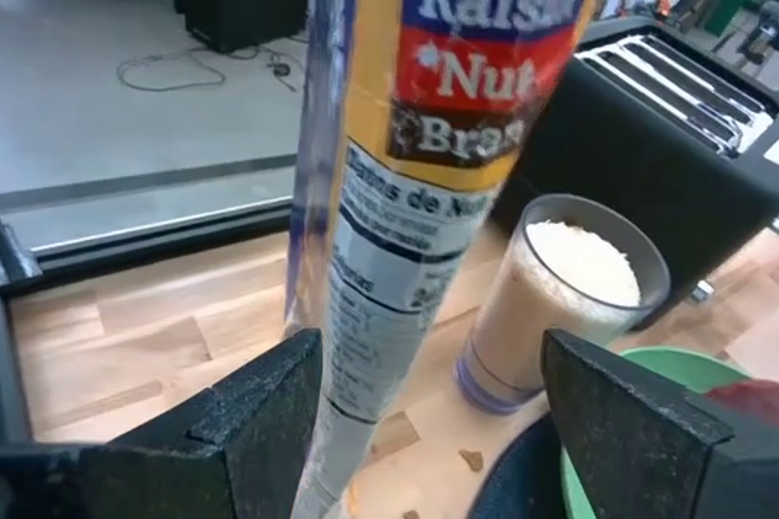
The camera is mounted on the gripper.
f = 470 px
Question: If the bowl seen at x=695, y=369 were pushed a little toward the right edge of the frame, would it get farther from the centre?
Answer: yes

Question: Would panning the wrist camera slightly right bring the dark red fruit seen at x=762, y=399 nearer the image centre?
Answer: yes

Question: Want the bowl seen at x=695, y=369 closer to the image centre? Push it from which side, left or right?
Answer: right

